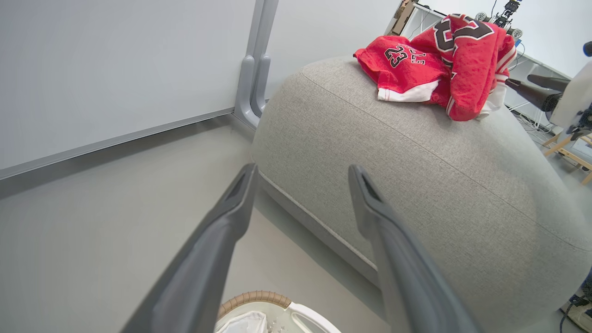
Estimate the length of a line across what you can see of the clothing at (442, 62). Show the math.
True size ≈ 22.4 cm
Edge pixels: (371, 43), (504, 79)
Size in the image = √((504 - 371)² + (79 - 43)²) = 138 px
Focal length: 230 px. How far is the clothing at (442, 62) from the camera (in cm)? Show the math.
Distance from the camera = focal length · true size / size in the image = 230 · 22.4 / 138 = 37.3 cm
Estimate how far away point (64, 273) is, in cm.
32.4
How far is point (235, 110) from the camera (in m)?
0.689
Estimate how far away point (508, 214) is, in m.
0.278
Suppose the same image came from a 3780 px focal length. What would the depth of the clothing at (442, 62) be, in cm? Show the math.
Distance from the camera = focal length · true size / size in the image = 3780 · 22.4 / 138 = 613.6 cm
